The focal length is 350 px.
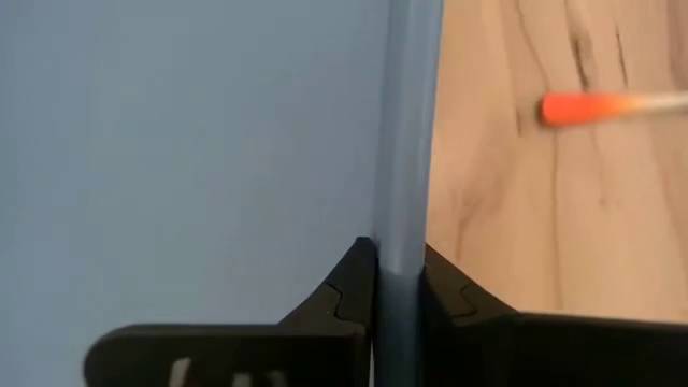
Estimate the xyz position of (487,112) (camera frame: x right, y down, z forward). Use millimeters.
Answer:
(72, -43, 175)

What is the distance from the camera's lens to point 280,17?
0.521ft

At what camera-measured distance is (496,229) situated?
0.577 ft

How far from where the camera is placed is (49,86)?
16.6 cm

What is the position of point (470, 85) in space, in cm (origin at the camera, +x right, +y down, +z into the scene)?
(6.4, -5.7, 17.5)

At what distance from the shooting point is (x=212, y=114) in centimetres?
16.2

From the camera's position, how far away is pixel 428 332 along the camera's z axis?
0.076 metres

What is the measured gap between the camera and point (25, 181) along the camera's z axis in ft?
0.545

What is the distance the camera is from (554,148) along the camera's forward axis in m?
0.176

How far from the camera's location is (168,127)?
0.163m

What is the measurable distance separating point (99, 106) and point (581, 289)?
10.01 inches

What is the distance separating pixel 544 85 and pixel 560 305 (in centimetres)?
11.2

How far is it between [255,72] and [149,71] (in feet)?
0.167

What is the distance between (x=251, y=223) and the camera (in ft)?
0.530

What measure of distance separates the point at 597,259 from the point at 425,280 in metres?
0.150

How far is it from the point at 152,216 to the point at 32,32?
0.343 feet

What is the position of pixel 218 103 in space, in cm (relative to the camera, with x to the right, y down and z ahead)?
(-5.7, -4.4, 16.1)

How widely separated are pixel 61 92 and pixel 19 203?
0.057 metres
